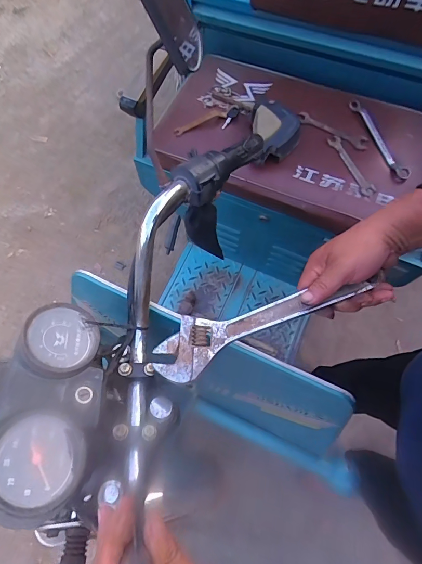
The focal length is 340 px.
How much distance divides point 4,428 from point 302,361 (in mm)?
991

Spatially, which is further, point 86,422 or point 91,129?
point 91,129

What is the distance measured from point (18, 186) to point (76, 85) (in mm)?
605

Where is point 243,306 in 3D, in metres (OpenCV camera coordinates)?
(0.094, 0.071, 1.050)

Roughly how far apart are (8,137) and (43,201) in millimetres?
413

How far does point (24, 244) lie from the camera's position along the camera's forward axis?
1345 millimetres

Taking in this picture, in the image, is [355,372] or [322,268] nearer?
[322,268]

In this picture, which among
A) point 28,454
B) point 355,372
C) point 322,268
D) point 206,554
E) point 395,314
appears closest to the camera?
point 28,454

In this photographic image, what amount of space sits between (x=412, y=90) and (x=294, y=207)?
361 millimetres

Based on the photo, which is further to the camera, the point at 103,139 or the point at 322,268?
the point at 103,139

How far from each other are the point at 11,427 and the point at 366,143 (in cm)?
78.0

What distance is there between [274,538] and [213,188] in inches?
42.37

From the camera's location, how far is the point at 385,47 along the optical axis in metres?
0.69

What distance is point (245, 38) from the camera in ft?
2.57

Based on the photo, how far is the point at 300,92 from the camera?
2.523 feet

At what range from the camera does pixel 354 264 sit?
385 mm

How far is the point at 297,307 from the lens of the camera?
424mm

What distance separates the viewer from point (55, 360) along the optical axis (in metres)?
0.39

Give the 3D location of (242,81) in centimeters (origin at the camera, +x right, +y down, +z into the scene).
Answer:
(7.3, -47.3, 78.8)

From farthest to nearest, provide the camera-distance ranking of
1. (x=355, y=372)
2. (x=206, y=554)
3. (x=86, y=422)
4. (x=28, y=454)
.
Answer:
1. (x=206, y=554)
2. (x=355, y=372)
3. (x=86, y=422)
4. (x=28, y=454)

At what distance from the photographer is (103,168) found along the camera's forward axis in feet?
4.90

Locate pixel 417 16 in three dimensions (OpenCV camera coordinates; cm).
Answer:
(36.7, -47.6, 61.5)

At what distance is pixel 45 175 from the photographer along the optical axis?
4.818 ft
